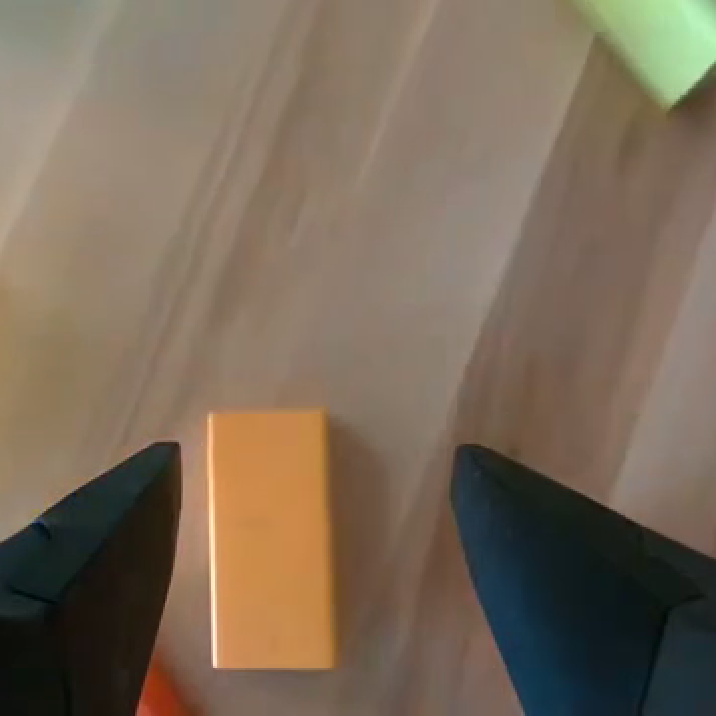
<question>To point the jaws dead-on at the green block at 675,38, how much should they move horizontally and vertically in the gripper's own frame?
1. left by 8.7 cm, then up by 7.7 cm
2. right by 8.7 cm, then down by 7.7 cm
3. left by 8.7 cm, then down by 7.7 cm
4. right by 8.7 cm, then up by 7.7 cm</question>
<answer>4. right by 8.7 cm, then up by 7.7 cm</answer>
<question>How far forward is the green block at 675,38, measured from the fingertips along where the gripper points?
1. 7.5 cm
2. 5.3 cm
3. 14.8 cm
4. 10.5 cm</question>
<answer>1. 7.5 cm</answer>
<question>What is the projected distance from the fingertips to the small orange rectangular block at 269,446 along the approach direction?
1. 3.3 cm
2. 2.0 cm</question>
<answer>1. 3.3 cm</answer>
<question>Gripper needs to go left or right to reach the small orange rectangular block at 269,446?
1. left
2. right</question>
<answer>1. left</answer>
